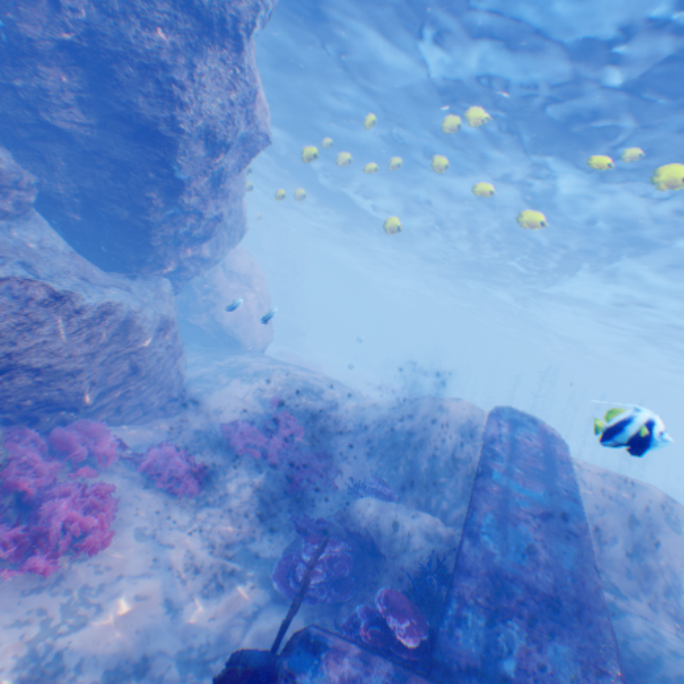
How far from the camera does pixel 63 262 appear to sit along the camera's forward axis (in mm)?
8639

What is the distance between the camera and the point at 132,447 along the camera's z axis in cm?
1030

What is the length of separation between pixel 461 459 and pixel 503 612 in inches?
196

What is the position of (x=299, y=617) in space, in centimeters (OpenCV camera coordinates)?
(-69, 467, 757)

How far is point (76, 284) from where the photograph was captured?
8.09 metres

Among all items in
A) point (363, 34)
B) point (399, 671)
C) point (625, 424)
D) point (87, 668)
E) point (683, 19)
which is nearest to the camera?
point (625, 424)

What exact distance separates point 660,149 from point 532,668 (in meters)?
13.7

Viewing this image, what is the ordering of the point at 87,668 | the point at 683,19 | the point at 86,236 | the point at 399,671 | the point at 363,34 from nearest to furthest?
1. the point at 399,671
2. the point at 87,668
3. the point at 683,19
4. the point at 86,236
5. the point at 363,34

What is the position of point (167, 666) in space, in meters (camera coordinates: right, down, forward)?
(-2.25, 4.23, 6.01)

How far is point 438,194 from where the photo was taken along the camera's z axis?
21772 millimetres

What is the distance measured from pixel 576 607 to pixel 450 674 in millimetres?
2356

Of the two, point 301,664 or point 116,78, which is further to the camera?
point 116,78

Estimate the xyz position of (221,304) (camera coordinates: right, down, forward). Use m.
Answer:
(-5.46, -1.79, 19.82)

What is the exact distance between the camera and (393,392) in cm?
4018

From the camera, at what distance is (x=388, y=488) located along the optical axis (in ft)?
32.9

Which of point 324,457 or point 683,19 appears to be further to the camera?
point 324,457

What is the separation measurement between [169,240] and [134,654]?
27.8 feet

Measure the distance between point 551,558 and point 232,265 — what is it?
1887 cm

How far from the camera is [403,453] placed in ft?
38.4

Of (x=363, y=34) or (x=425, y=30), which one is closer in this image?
(x=425, y=30)

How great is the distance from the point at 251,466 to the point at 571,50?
1328 cm

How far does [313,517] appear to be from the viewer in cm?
965

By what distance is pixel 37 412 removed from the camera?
8.36m
